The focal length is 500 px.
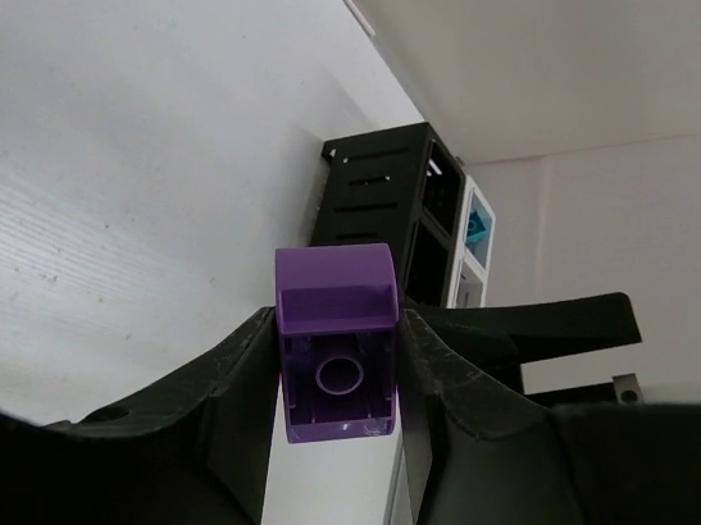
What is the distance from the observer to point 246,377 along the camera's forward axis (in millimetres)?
100

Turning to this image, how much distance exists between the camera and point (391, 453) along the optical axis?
0.68m

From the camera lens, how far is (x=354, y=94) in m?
0.62

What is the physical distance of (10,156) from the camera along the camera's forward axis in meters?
0.31

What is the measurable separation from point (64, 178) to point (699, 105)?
0.78 meters

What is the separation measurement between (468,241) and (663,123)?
0.37m

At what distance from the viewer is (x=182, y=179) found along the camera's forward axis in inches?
16.31

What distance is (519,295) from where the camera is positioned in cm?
78.4

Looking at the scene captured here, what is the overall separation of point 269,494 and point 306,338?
1.359 ft

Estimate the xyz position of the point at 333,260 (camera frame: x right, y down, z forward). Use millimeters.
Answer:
(-5, -1, 138)

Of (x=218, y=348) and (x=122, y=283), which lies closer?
(x=218, y=348)

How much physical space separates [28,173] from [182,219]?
118 mm

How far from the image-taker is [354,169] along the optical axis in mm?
528

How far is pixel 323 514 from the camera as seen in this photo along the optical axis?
55.8 cm

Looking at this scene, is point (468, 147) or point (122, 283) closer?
point (122, 283)

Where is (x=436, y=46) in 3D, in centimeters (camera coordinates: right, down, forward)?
(12.0, -30.0, 69.5)

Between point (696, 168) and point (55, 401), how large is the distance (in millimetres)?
829

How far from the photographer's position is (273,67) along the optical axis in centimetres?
50.6

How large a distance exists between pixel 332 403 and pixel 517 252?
0.73 m

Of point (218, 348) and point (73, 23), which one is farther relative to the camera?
point (73, 23)

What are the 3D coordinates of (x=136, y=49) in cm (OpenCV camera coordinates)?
(-16.3, -16.3, 38.2)

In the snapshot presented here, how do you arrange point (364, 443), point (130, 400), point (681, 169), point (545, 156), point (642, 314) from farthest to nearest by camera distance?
point (545, 156)
point (681, 169)
point (642, 314)
point (364, 443)
point (130, 400)

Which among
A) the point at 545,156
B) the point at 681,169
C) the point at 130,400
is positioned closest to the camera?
the point at 130,400
